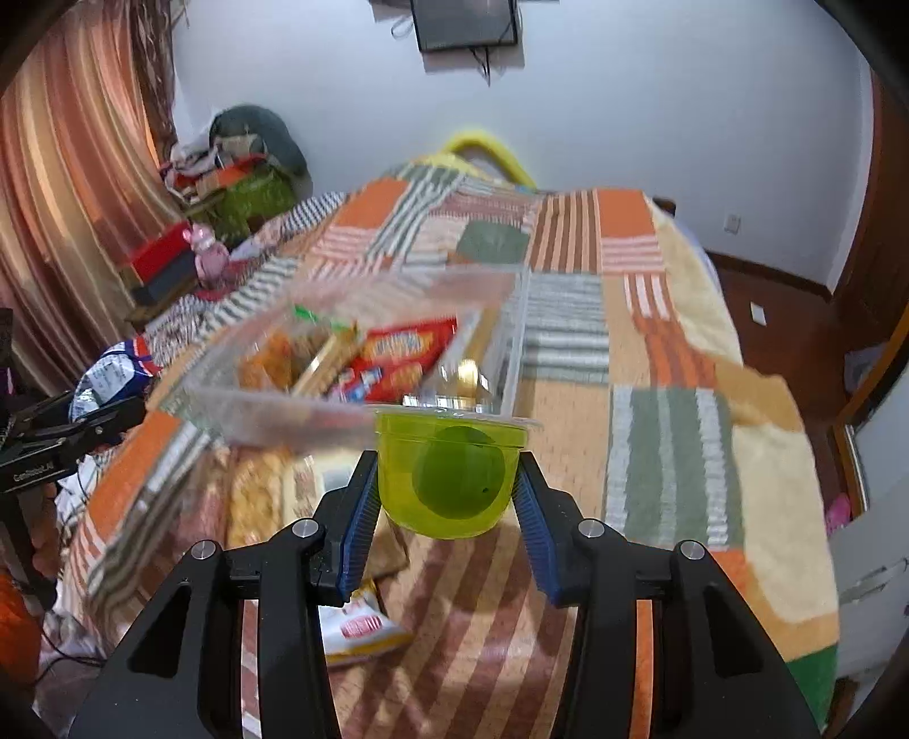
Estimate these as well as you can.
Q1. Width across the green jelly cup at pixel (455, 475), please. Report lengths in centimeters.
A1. Approx. 4.0 centimeters.

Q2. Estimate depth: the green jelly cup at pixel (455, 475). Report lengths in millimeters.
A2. Approx. 97 millimeters.

